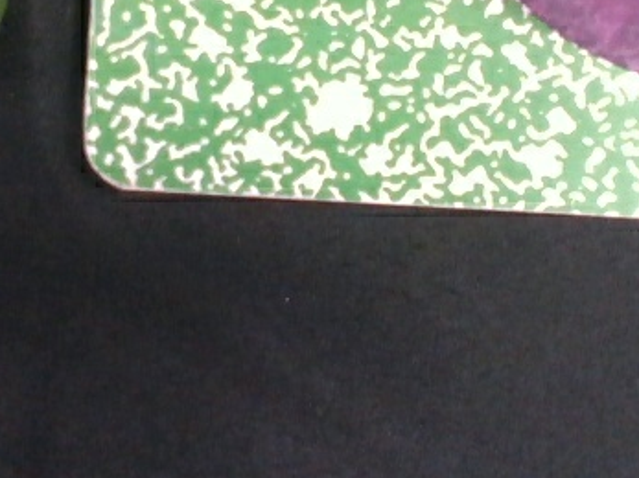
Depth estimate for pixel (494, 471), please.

Approx. 0.231 meters.

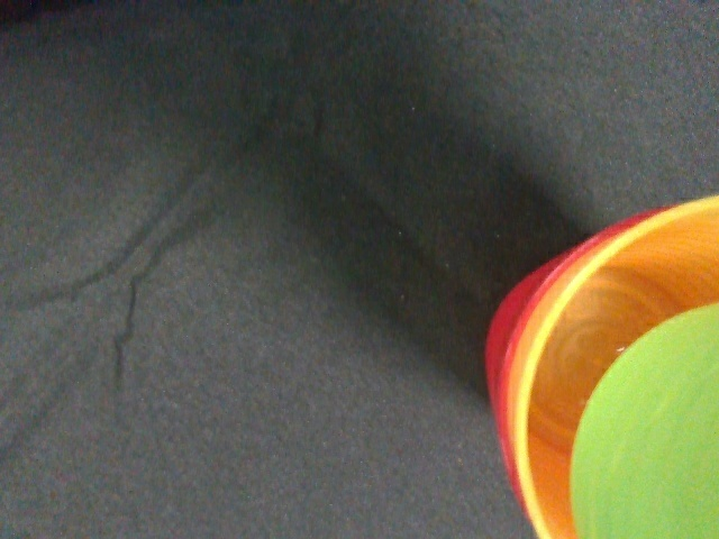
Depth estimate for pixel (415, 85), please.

Approx. 0.213 meters.

